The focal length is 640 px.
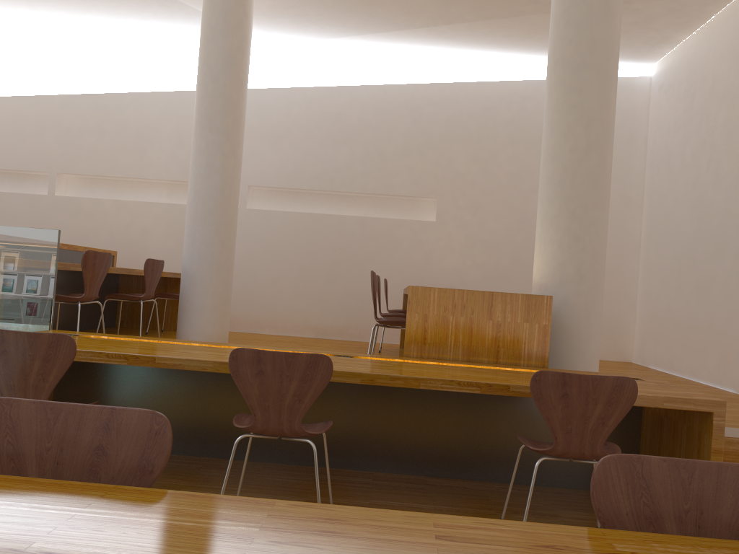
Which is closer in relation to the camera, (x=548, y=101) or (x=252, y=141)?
(x=548, y=101)

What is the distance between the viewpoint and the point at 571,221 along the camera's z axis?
3799 millimetres

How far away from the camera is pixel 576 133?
12.5ft

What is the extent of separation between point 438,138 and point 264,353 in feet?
17.0

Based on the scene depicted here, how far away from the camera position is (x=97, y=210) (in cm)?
723

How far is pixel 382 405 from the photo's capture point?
11.0ft

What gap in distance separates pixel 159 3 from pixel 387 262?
3524 mm

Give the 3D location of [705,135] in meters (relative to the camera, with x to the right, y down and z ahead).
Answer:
(2.95, -1.24, 5.61)

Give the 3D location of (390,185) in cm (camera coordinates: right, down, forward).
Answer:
(23, -102, 708)

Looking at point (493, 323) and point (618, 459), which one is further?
point (493, 323)

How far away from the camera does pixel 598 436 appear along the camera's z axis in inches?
92.8

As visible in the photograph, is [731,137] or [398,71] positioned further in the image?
[398,71]

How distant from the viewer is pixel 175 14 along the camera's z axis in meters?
6.65

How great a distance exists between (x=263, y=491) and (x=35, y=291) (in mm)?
1706

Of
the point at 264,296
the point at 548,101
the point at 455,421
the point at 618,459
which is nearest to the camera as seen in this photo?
the point at 618,459

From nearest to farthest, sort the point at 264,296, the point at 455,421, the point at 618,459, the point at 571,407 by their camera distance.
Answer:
the point at 618,459
the point at 571,407
the point at 455,421
the point at 264,296

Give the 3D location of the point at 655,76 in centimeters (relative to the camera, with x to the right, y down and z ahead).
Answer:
(307, -215, 687)

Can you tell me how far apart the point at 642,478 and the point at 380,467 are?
238 centimetres

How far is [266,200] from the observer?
7365 millimetres

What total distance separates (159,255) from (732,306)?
18.5 feet

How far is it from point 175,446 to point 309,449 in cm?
71

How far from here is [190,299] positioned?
5.24 metres

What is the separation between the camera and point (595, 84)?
150 inches
